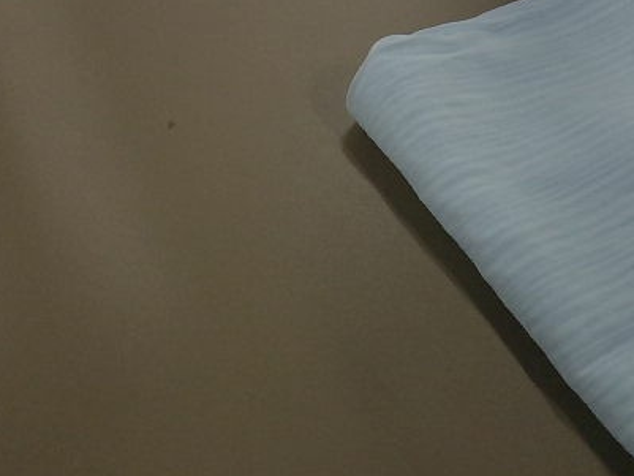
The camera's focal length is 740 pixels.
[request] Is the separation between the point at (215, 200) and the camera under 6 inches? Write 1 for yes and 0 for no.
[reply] 0
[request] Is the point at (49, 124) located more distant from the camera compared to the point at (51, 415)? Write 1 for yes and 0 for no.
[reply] 1
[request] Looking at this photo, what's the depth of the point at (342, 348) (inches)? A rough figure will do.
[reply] Approx. 11 inches.
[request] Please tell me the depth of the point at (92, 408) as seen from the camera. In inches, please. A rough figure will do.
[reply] Approx. 10 inches.
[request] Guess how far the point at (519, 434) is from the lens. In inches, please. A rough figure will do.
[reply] Approx. 10 inches.
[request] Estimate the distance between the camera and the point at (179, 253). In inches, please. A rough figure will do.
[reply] Approx. 12 inches.
